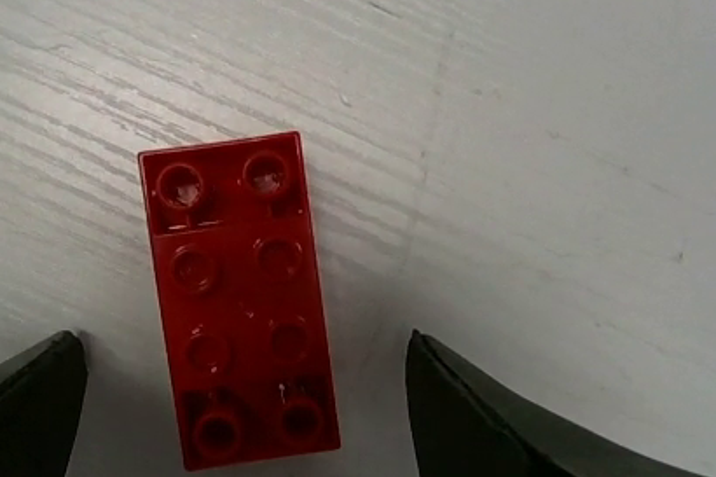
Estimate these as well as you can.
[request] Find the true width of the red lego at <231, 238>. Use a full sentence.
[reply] A grasp on the red lego at <231, 238> requires a jaw opening of about 3.1 centimeters.
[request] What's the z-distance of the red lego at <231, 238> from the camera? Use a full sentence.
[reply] Seen from the camera, the red lego at <231, 238> lies at a depth of 13.2 centimeters.
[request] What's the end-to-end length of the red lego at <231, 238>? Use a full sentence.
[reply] The longest measurement of the red lego at <231, 238> is around 6.2 centimeters.
